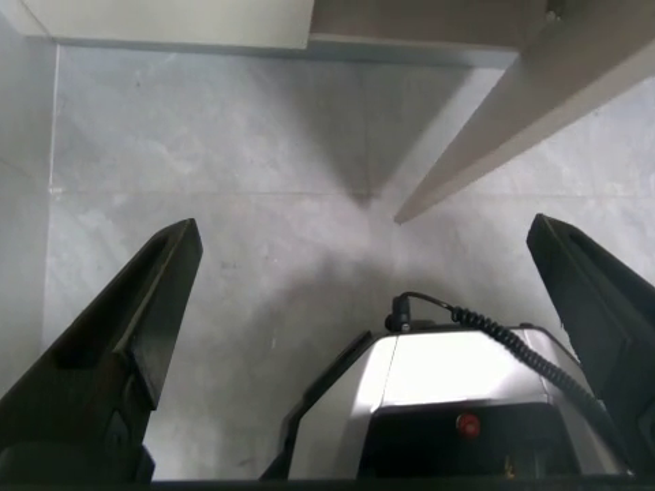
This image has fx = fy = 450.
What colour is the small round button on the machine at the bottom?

It is red.

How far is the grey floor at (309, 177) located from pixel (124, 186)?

approx. 33.0 cm

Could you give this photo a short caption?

A robot's view looking down past its open gripper jaws at a tiled floor.

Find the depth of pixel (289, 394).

approx. 78.5 cm

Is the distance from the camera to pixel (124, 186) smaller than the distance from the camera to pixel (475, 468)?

nope

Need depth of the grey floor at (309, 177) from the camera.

approx. 84.9 cm

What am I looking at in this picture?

Two dark gripper jaws reach in from the sides above a grey tiled floor, with a pale panel sticking out at the upper right and a silver and black machine with a coiled cable at the bottom.

